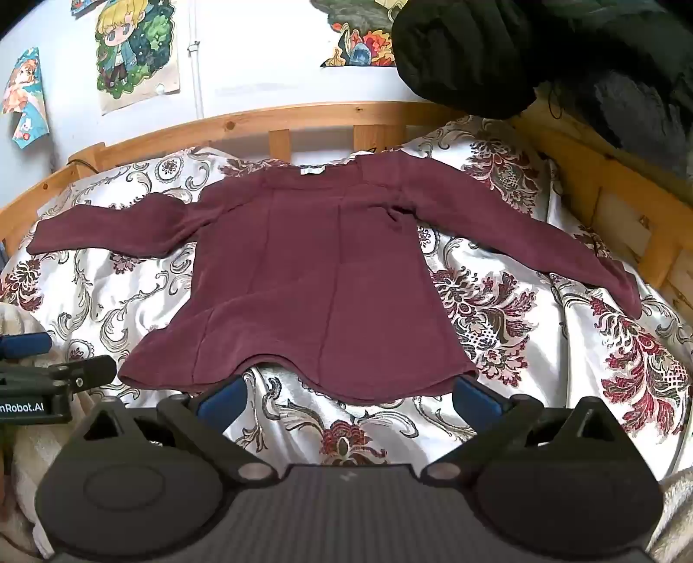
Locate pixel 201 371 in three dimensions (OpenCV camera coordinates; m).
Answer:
(-0.145, 0.070, 0.286)

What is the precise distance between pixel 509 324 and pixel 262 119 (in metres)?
0.621

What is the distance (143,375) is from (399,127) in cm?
66.6

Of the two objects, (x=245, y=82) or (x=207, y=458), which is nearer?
(x=207, y=458)

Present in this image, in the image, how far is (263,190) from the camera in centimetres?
57.3

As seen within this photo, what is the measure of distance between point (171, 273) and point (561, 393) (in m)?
0.538

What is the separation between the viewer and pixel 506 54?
30.4 cm

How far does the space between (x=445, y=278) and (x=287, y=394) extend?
257 mm

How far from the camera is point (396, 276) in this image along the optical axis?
408mm

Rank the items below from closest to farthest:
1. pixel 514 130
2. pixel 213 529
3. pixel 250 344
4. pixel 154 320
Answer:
pixel 213 529 → pixel 250 344 → pixel 154 320 → pixel 514 130

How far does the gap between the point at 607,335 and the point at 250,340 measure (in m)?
0.345

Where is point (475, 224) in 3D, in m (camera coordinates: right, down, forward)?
(0.179, -0.108, 0.426)

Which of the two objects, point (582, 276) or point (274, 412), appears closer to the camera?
point (274, 412)

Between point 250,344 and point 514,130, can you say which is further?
point 514,130

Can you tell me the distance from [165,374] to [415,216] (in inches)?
16.14

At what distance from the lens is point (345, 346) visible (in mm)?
339

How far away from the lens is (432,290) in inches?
15.17

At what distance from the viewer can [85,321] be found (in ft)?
1.133

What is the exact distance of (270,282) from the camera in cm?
41.3

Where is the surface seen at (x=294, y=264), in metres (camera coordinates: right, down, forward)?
(-0.075, -0.049, 0.434)

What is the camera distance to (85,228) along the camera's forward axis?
0.408m

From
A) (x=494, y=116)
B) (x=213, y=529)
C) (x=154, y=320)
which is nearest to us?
(x=213, y=529)

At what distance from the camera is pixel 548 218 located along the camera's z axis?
42.2 centimetres
